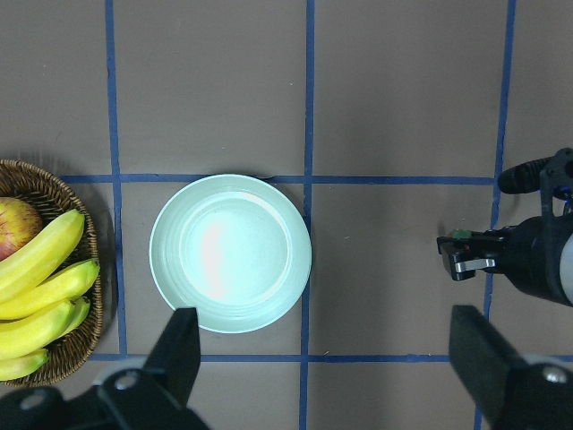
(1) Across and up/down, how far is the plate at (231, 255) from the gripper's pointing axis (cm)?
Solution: Left 9.8 centimetres; down 8.9 centimetres
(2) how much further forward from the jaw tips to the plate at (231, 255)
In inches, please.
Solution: 14.0 inches
